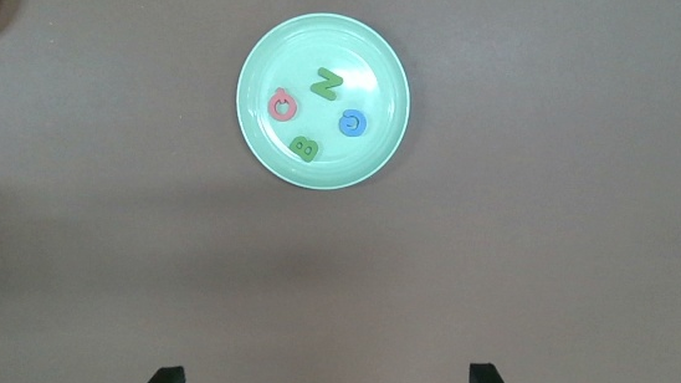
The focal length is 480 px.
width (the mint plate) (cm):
20.0
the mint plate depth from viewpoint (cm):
56.8
